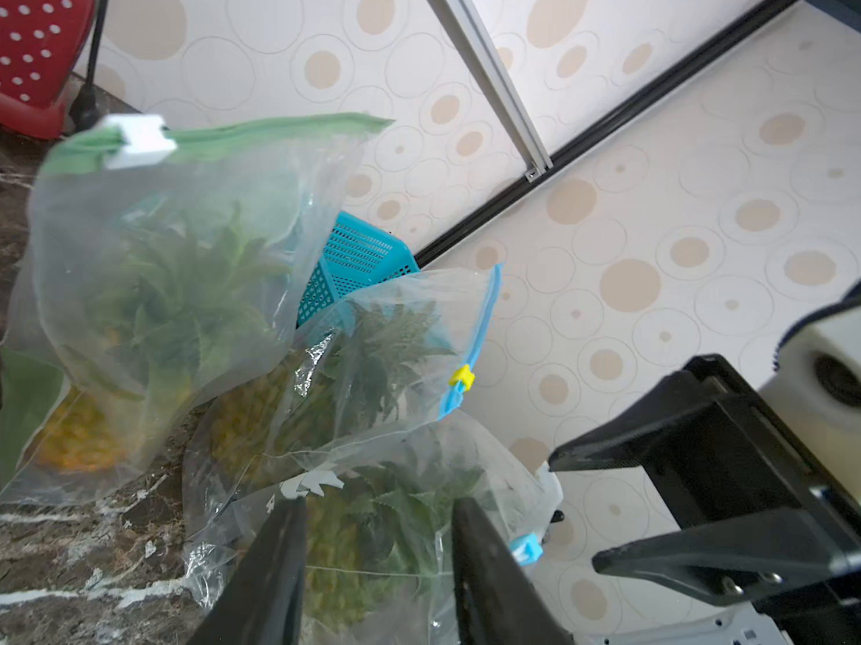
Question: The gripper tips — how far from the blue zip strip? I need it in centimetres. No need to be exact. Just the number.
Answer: 10

